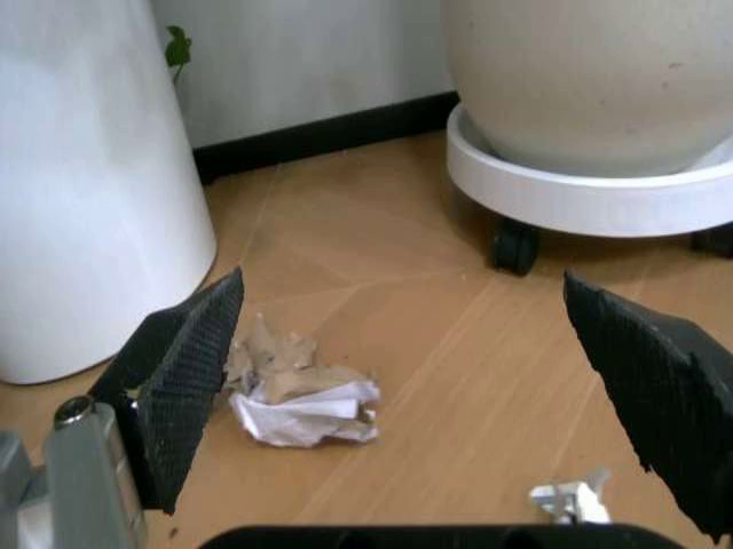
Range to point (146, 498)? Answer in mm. 74
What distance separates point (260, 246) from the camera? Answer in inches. 25
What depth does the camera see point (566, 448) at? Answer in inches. 13
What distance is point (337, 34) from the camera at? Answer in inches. 32
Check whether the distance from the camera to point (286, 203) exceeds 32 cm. Yes
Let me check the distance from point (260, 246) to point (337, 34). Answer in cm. 41
